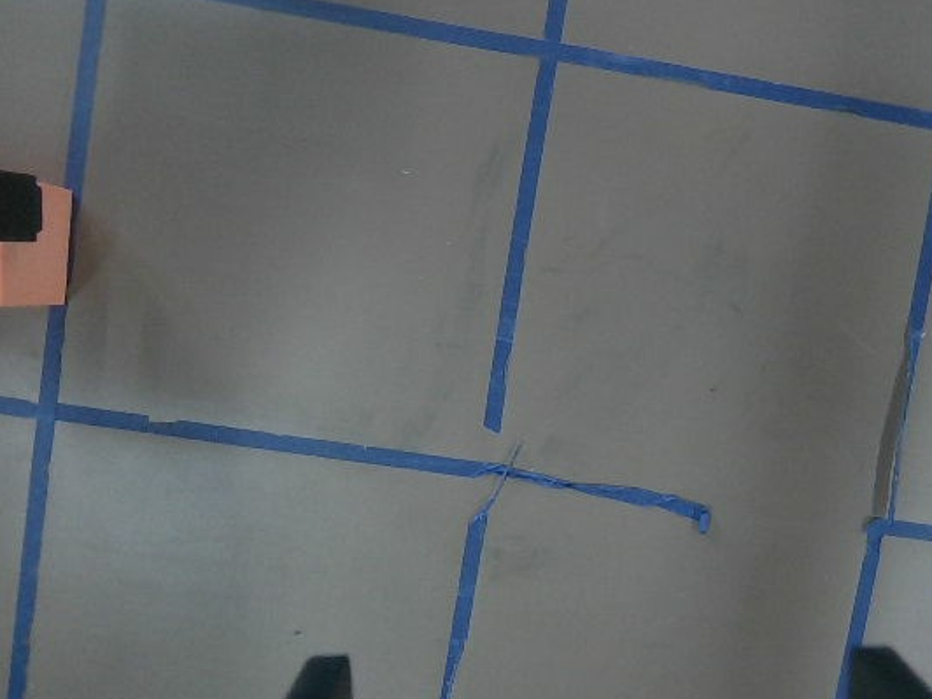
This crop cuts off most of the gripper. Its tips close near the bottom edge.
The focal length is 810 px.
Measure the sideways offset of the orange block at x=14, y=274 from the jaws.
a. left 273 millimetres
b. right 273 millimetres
a
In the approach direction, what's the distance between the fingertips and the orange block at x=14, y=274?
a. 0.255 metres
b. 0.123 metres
a
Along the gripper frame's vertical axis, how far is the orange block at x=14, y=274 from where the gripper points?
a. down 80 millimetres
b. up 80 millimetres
b
